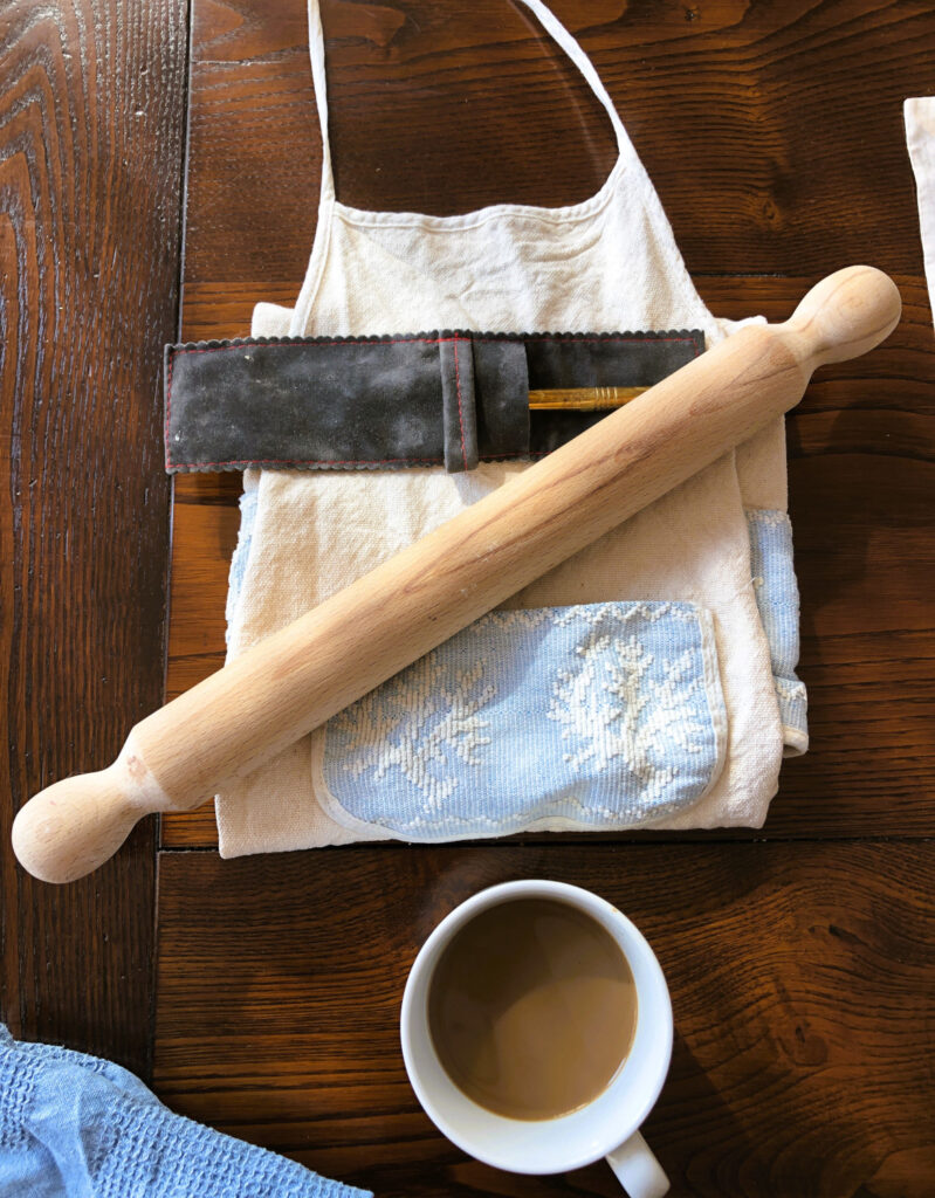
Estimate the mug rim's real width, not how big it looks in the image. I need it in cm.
A grasp on the mug rim requires a jaw opening of about 9.2 cm.
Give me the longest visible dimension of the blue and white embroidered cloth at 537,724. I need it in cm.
The span of the blue and white embroidered cloth at 537,724 along its longest direction is 14.5 cm.
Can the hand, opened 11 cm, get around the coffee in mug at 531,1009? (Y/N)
Y
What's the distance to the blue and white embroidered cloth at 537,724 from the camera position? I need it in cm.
The photo places the blue and white embroidered cloth at 537,724 at a depth of 46.3 cm.
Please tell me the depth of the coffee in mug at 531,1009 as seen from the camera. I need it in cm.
The depth of the coffee in mug at 531,1009 is 45.8 cm.
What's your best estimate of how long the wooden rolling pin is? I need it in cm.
Measured along its longest side, the wooden rolling pin is about 36.1 cm.
